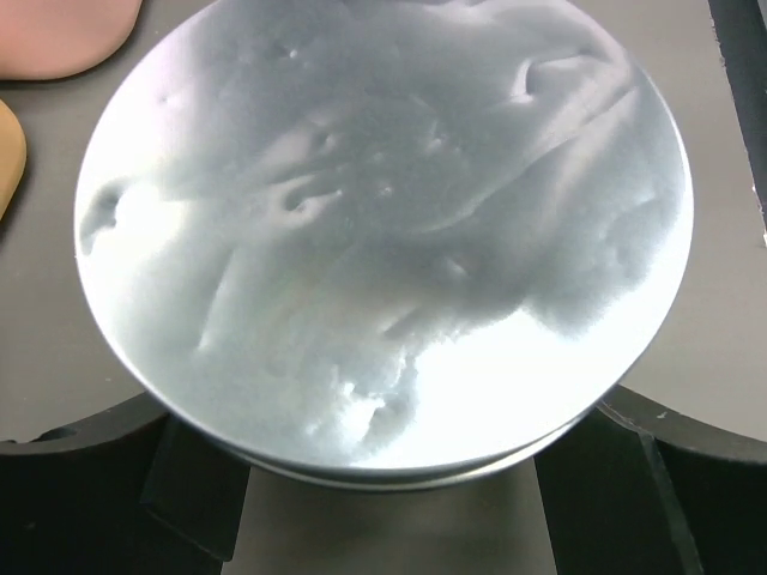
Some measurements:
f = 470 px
Report fingertip-to-silver lid @ <381, 232> range. I need it in inches. 3.5
